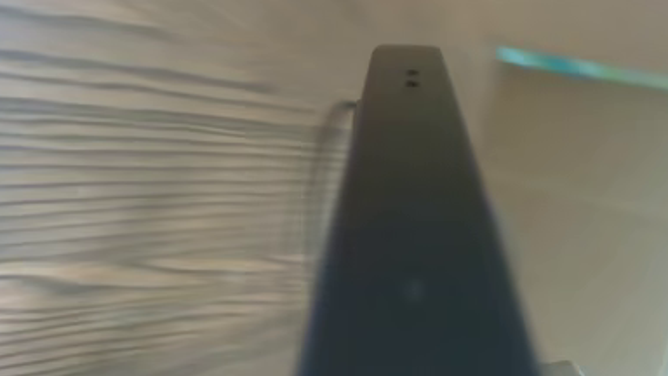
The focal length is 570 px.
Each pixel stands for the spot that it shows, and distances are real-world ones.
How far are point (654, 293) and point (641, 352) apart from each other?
0.106 m

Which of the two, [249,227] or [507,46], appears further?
[507,46]

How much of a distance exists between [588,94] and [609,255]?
292 mm

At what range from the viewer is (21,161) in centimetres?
23.4

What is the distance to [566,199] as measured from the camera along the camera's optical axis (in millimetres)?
1016

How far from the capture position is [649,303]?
37.02 inches

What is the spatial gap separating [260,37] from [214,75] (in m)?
0.049

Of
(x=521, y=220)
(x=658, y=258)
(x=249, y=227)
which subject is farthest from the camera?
(x=521, y=220)

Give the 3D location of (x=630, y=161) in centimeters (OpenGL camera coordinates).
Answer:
(52.4, 4.7, -97.9)

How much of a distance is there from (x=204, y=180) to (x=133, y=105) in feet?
0.245

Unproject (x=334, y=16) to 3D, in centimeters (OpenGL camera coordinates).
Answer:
(0.1, 13.0, -44.5)

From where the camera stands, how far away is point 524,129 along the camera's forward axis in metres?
1.061

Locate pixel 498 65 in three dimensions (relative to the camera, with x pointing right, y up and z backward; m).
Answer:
(0.309, 0.228, -1.067)

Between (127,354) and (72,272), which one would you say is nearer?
(72,272)

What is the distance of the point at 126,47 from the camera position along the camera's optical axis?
27.0 cm

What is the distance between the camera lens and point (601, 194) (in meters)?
0.993

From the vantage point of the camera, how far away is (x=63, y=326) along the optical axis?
0.270 m

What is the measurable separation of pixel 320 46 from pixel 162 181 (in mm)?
182

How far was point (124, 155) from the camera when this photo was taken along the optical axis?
282 mm

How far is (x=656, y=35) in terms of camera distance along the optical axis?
2.557 feet

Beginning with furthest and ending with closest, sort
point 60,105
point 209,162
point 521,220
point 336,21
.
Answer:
point 521,220 > point 336,21 > point 209,162 > point 60,105

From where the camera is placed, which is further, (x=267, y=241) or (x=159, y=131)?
(x=267, y=241)

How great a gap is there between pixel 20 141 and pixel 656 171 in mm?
1001
